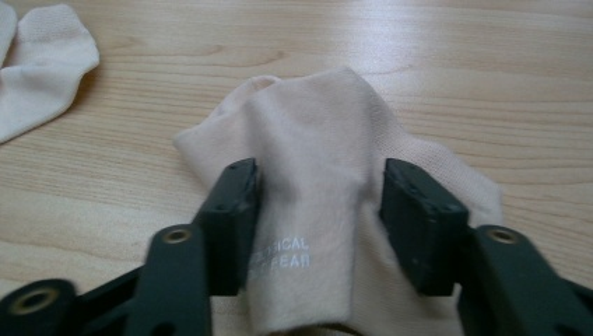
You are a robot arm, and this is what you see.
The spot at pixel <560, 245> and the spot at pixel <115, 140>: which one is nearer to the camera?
the spot at pixel <560, 245>

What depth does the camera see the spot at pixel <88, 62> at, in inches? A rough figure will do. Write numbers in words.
six inches

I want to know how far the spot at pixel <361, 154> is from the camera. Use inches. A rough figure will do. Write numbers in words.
four inches

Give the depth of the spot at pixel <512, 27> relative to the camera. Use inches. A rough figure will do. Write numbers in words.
seven inches

